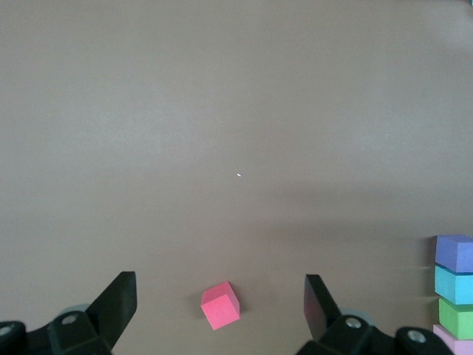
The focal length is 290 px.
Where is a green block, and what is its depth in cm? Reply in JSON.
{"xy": [455, 316], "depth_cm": 58.7}
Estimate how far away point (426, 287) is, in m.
0.64
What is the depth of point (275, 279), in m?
0.64
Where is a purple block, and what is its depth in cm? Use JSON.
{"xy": [454, 254], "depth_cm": 58.4}
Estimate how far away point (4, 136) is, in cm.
59.9
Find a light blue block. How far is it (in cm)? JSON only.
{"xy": [454, 286], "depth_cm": 58.4}
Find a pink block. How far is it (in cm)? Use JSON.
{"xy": [220, 305], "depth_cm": 57.7}
